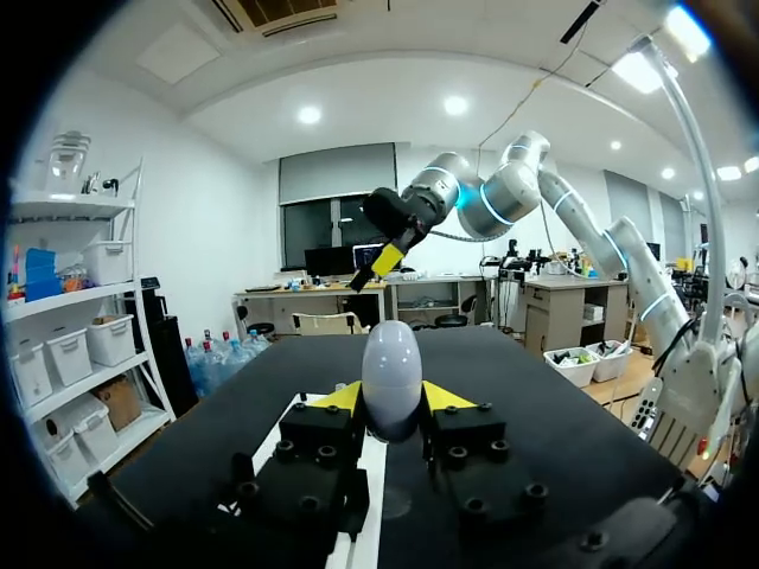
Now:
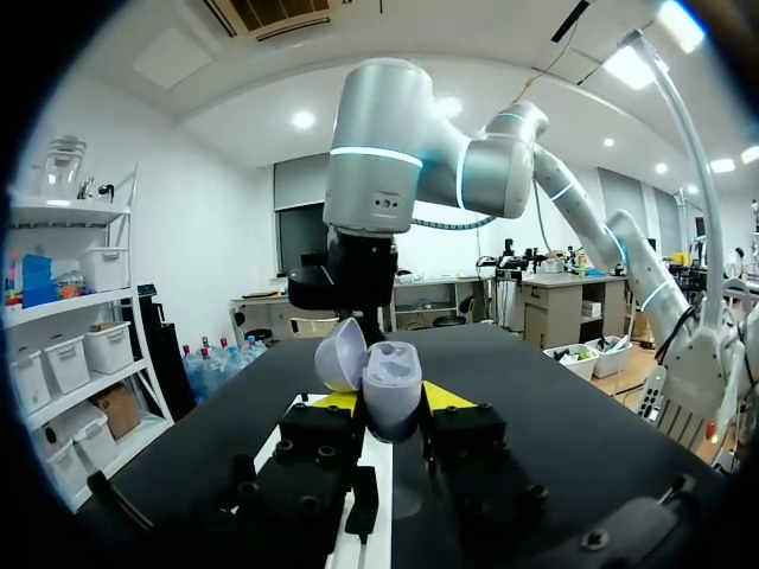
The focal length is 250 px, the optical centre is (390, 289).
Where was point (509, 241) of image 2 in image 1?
[513, 241]
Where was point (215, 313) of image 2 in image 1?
[218, 306]
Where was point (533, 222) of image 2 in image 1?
[537, 223]
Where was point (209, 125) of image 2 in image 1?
[215, 119]
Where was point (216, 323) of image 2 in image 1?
[219, 316]
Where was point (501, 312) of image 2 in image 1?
[503, 312]
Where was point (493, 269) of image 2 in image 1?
[497, 269]
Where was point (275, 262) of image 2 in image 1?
[279, 256]
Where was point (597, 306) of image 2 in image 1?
[599, 310]
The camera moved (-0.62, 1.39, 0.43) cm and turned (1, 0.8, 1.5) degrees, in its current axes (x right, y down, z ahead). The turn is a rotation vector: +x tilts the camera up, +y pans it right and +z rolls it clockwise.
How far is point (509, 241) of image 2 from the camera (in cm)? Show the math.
Match in image 1: (513, 241)
Lens distortion: too large to triangulate
Depth ≈ 212.8 cm
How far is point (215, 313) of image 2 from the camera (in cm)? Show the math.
Match in image 1: (218, 306)
Lens distortion: too large to triangulate
Depth ≈ 206.0 cm
